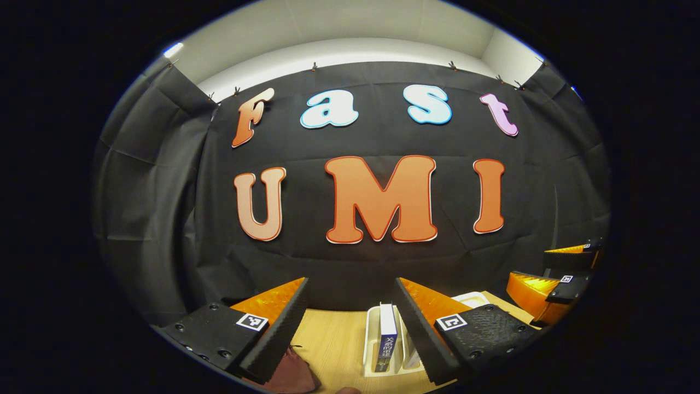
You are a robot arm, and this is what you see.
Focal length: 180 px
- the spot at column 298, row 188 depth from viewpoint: 0.581 meters
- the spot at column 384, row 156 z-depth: 0.543 meters
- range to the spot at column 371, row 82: 0.562 meters
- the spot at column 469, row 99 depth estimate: 0.491 meters
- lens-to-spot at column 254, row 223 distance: 0.628 meters
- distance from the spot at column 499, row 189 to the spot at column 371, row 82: 0.669 meters
